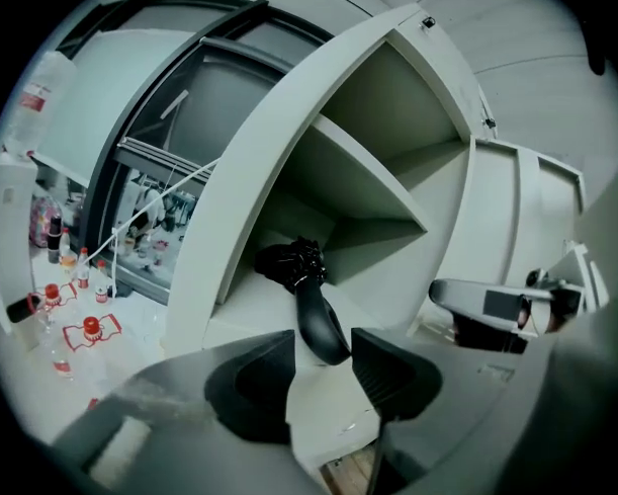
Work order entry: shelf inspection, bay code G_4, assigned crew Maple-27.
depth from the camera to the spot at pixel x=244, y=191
Roughly 7.8 centimetres from the viewpoint.
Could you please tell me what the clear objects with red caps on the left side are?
Plastic bottles
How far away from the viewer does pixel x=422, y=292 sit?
The camera is 19.6 centimetres from pixel x=422, y=292.
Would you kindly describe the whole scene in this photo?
A wide-angle view looks past a gripper's dark jaws into a pale, open cabinet with shelves, where a black object with a smooth, curved end is resting. On the left, several bottles stand on a white surface near dark-framed windows. Another mechanical device is visible on the right.
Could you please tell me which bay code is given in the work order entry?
The bay code given in the work order entry is G_4.
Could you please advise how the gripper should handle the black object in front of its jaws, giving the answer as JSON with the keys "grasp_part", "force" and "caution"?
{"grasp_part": "the smooth, curved end nearest the jaws", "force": "gentle but firm", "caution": "avoid bumping the cabinet shelf or walls when pulling it out"}
